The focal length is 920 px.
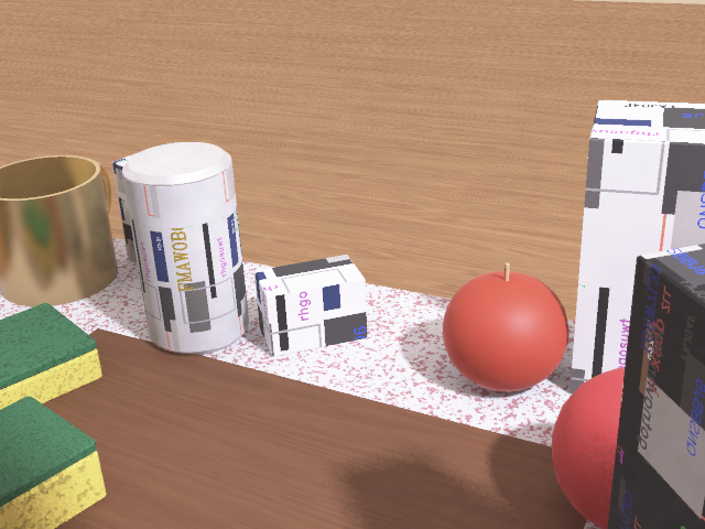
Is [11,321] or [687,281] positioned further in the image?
[11,321]

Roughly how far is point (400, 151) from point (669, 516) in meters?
2.611

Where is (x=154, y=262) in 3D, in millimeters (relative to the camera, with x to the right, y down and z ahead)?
(-119, -1, 549)

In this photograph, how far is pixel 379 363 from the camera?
0.563 meters

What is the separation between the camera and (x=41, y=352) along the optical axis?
0.537 m

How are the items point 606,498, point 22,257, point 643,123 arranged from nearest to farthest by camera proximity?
point 606,498
point 643,123
point 22,257

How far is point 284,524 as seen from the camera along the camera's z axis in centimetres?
44.0

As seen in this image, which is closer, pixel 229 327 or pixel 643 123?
pixel 643 123

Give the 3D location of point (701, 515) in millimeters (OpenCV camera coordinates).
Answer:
(105, 75, 281)

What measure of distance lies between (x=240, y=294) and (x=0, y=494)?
20.9 cm

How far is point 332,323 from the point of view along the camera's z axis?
1.890 feet

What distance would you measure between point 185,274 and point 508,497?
228mm

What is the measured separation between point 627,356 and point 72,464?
26.9 centimetres

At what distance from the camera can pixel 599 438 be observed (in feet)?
1.298

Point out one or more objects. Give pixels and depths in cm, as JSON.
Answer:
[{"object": "can", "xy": [187, 246], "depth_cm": 54.1}, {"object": "box", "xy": [311, 304], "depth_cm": 56.6}, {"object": "mug", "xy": [49, 229], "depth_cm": 62.1}]

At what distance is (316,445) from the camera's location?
1.618 ft

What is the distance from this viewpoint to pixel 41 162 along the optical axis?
2.243 feet

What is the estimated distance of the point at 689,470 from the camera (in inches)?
11.15
